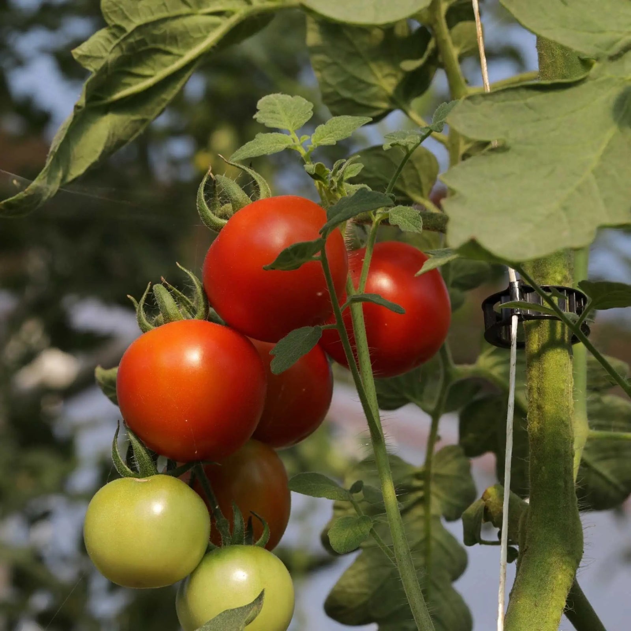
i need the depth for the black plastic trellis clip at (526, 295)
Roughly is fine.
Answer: 0.57 metres.
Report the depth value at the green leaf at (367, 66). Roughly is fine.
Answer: 0.70 metres.
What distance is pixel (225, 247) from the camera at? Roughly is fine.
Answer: 0.55 metres.
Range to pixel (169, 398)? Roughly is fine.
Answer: 0.55 metres.
